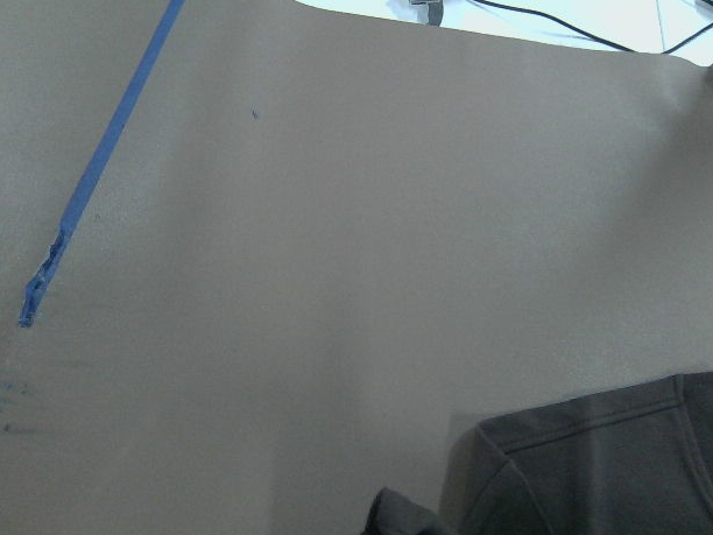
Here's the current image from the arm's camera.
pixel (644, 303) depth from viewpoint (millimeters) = 283
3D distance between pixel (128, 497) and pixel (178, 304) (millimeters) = 90
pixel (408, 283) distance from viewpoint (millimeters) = 283
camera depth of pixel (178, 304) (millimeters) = 271
